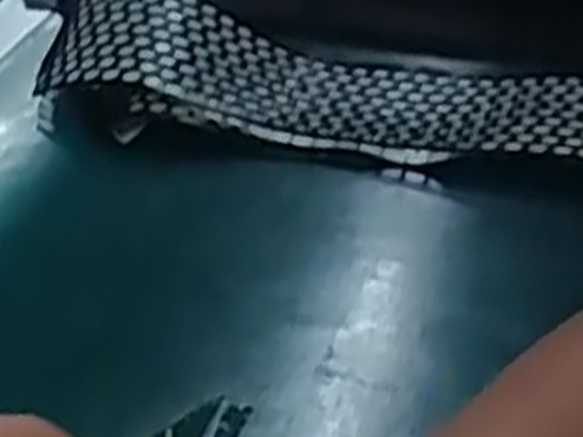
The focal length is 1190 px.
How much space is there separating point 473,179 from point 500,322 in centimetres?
10.0

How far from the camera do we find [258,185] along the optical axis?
0.58 m

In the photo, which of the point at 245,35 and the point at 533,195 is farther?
the point at 245,35

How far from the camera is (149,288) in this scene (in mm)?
502

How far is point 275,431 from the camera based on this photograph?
420mm

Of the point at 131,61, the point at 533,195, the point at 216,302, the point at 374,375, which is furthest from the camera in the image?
the point at 131,61

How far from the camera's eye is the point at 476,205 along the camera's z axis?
55.2 centimetres

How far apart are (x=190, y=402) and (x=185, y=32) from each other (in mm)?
278

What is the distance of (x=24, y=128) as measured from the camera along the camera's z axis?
63.7 centimetres

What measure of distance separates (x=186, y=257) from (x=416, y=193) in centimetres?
12.1

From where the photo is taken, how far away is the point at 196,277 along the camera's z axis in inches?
20.09

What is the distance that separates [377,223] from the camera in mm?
549

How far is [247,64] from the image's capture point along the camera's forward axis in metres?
0.65

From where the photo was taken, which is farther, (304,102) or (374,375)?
(304,102)

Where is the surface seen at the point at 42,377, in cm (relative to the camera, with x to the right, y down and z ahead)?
(-9.5, 6.1, 45.3)

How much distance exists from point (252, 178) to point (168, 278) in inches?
3.72

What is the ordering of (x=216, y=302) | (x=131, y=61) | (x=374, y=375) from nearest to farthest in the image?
(x=374, y=375) → (x=216, y=302) → (x=131, y=61)

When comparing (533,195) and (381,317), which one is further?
(533,195)

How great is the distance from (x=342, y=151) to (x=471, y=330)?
0.15 meters

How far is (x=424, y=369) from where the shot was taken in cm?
45.0

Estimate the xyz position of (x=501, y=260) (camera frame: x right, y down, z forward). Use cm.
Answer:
(9.1, 1.8, 51.8)

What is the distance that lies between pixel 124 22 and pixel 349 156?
153mm

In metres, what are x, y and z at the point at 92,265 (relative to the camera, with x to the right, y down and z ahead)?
(-0.085, 0.020, 0.512)
